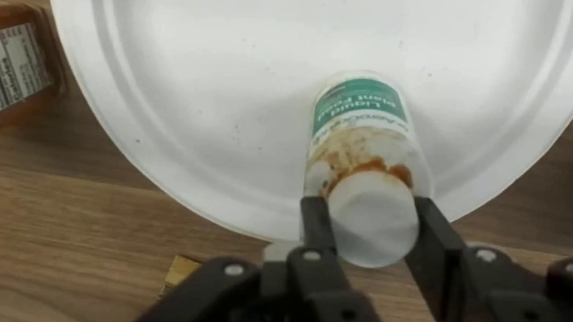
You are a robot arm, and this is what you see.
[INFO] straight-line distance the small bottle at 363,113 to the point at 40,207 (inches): 6.9
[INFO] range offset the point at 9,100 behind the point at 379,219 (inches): 1.6
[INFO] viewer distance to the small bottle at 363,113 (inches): 7.4
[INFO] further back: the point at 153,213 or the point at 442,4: point at 153,213
